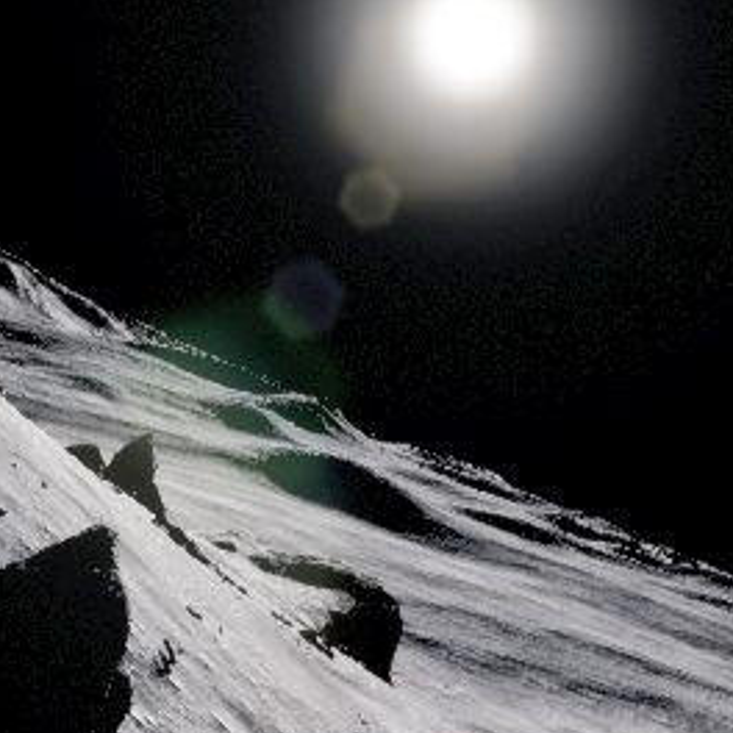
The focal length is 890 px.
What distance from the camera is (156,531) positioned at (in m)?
9.28

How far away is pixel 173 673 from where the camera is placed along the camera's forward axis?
213 inches

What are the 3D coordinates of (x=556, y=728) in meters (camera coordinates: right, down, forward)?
(12.51, 23.48, 63.52)

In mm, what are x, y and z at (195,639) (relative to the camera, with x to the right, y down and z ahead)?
(-1227, 1893, 6635)

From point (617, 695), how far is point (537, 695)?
1285cm

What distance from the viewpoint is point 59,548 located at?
268 centimetres

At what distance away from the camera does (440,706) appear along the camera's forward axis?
188 feet

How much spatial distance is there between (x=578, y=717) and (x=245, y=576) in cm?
3313

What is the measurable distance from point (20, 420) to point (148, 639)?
3.48 metres

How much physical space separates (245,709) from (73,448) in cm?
544

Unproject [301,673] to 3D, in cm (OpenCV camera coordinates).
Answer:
(-61, 271, 854)

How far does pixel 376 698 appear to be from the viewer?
1838cm

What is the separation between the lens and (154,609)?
20.8 feet

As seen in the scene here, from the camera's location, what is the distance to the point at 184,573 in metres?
8.59

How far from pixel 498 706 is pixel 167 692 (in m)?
63.5

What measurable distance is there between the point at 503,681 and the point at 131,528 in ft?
225

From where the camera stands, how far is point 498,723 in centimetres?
5933

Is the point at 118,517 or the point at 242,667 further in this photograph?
the point at 118,517

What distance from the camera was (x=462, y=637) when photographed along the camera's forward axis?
3252 inches
